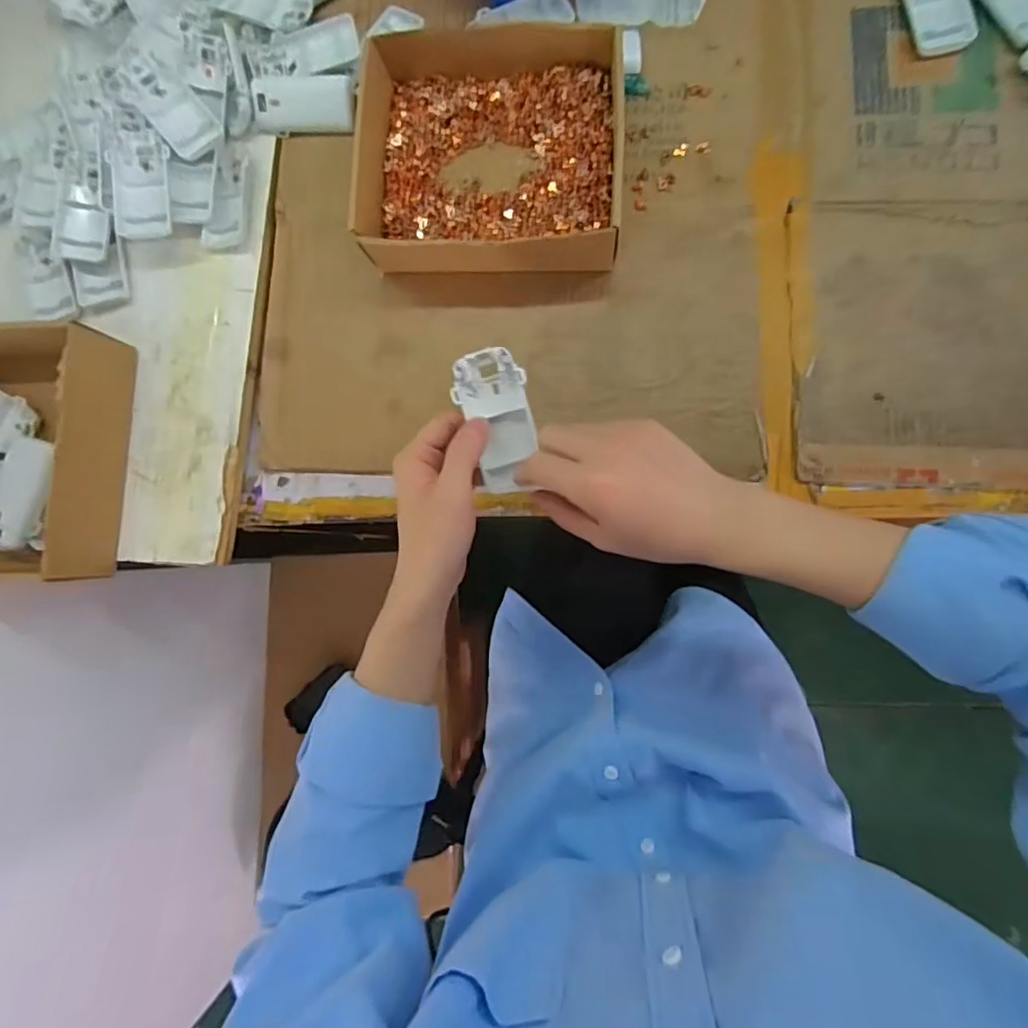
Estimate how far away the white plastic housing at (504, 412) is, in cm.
39.4
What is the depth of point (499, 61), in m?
0.464
